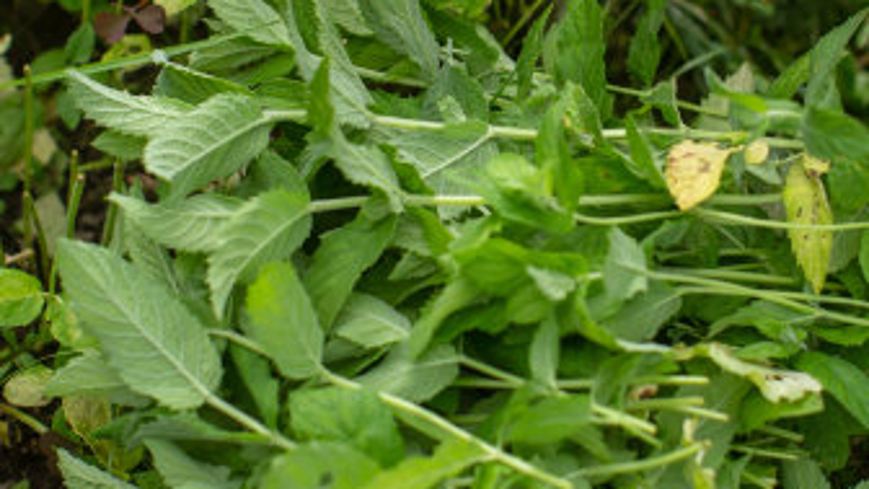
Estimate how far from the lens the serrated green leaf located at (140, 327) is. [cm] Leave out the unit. 80.7
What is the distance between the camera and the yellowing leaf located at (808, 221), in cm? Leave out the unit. 85.3
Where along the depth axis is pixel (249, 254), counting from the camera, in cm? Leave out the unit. 81.3
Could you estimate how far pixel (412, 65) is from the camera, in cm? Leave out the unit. 92.4
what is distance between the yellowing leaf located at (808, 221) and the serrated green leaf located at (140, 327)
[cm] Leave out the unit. 26.5
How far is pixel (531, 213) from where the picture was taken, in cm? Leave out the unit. 79.8
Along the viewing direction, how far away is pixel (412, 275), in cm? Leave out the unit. 84.7
